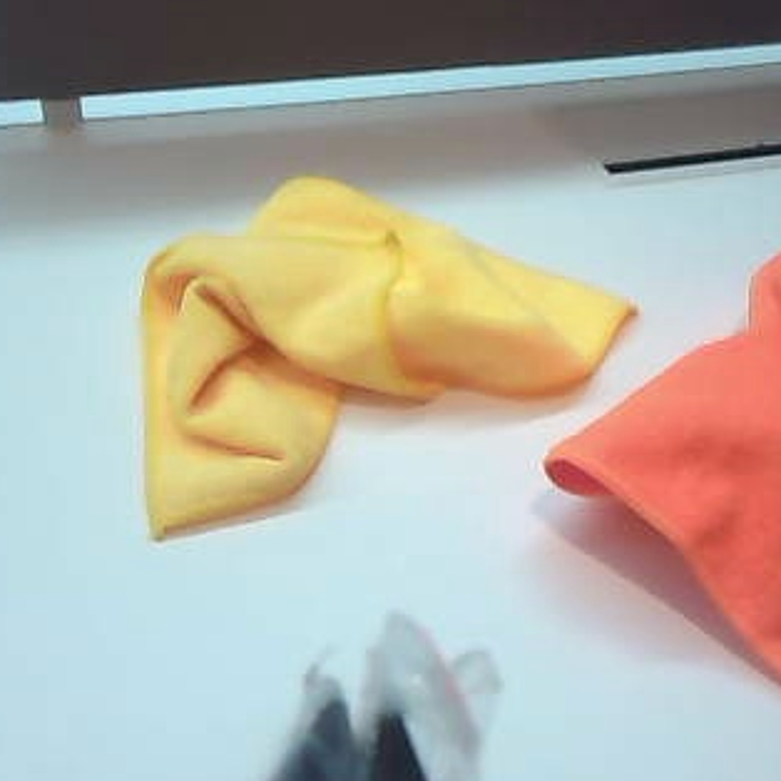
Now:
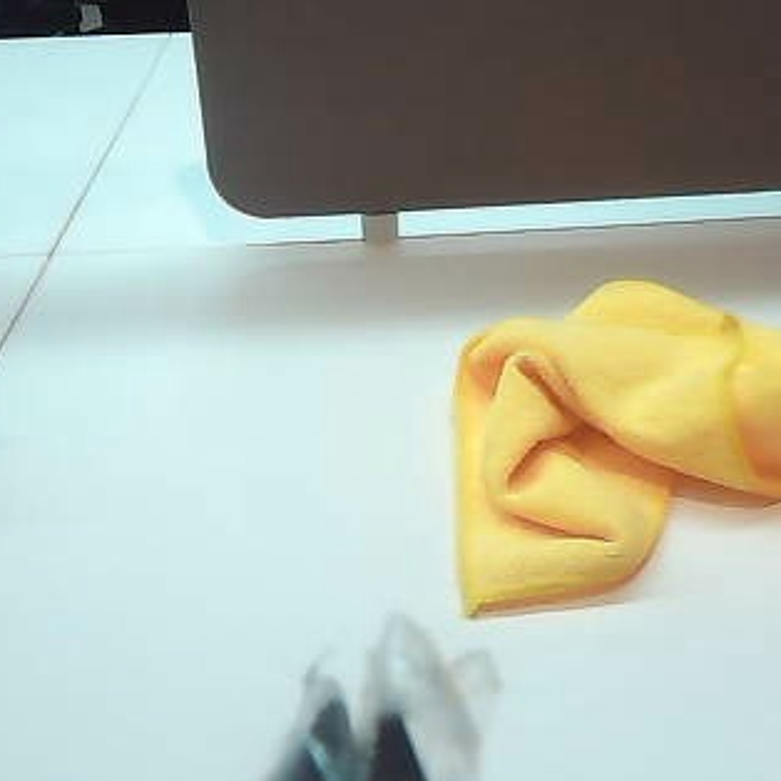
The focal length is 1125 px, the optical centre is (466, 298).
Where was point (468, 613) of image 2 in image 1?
[155, 535]
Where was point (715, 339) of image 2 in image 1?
[378, 253]
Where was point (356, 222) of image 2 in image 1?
[35, 106]
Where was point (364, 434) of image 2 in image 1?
[53, 355]
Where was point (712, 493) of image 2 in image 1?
[373, 398]
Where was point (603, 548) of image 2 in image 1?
[274, 467]
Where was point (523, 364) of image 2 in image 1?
[202, 290]
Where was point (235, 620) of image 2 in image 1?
out of view
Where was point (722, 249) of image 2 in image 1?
[401, 131]
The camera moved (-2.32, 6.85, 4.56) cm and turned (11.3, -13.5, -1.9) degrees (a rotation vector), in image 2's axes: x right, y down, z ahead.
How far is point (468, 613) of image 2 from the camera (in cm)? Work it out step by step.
In image 1: (155, 535)
Lens distortion: small
Without the rotation = (155, 535) rotated by (-11.3, 13.5, 1.9) degrees = (406, 760)
Parallax in y = 760 − 613 = 147 px
Pixels from centre = 760 − 298 = 462 px
Depth = (focal length × move down − pixels from centre × move ahead) / parallax = (1125 × 6.85 − 462 × 4.56) / 147 = (7706.25 − 2106.72) / 147 = 5599.53 / 147 = 38.1 cm
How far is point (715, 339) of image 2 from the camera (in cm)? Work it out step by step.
In image 1: (378, 253)
Lens distortion: small
Without the rotation = (378, 253) rotated by (-11.3, 13.5, 1.9) degrees = (644, 480)
Parallax in y = 480 − 339 = 141 px
Pixels from centre = 480 − 298 = 182 px
Depth = (focal length × move down − pixels from centre × move ahead) / parallax = (1125 × 6.85 − 182 × 4.56) / 141 = (7706.25 − 829.92) / 141 = 6876.33 / 141 = 48.8 cm
